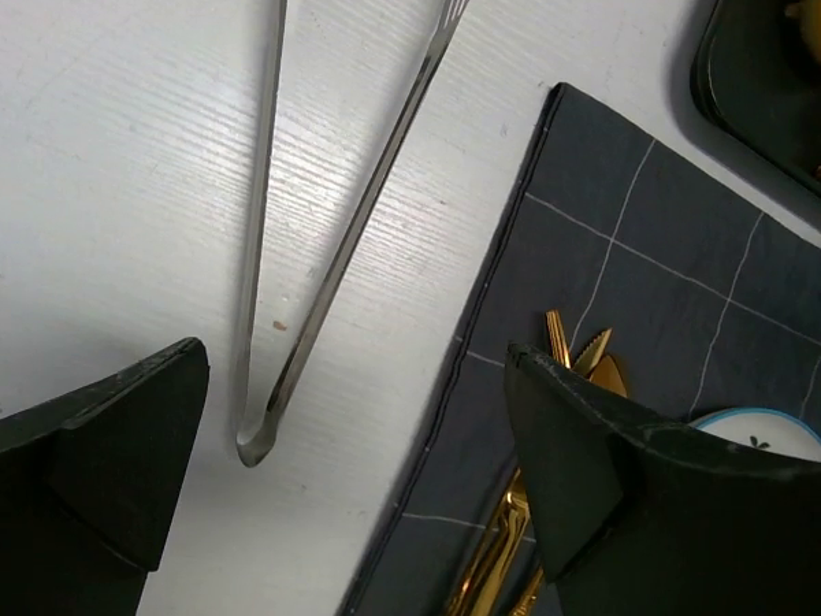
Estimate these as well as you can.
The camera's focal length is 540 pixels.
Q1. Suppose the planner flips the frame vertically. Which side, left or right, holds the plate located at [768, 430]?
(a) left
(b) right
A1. b

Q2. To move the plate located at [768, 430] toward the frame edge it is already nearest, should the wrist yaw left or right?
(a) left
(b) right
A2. a

